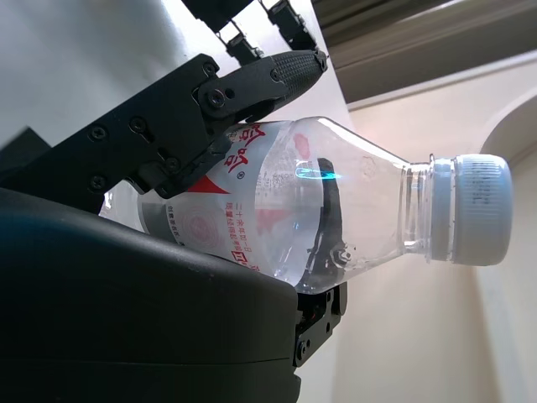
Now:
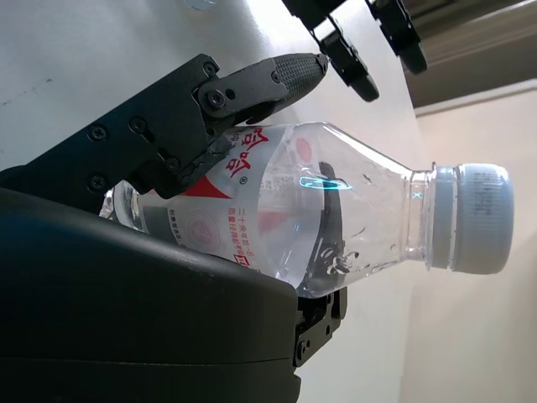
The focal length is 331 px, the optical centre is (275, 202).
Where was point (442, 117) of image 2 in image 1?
[371, 112]
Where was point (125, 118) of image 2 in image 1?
on the gripper
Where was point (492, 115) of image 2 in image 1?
[414, 110]
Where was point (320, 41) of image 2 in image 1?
[226, 43]
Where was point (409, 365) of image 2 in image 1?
[346, 342]
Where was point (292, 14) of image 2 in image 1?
[196, 18]
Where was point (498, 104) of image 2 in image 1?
[418, 100]
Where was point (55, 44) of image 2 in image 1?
out of view
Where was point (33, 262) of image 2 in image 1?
on the gripper
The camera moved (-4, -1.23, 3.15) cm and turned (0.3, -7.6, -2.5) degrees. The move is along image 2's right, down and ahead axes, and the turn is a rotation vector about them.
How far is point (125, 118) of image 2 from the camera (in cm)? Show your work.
Match in image 1: it moves with the camera, so can't triangulate
Estimated depth ≈ 7.7 cm
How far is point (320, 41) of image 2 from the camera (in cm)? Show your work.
Match in image 1: (226, 43)
Lens distortion: small
Corrected for the turn = (226, 43) rotated by (-0.3, 7.6, 2.5) degrees = (277, 46)
Shift in x = 277 - 320 = -43 px
Pixels from centre = 277 - 275 = 2 px
Depth = (focal length * move right - pixels from centre * move ahead) / shift = (331 * (-4) - 2 * 3.15) / (-43) = (-1324 - 6.3) / (-43) = -1330.3 / (-43) = 30.9 cm
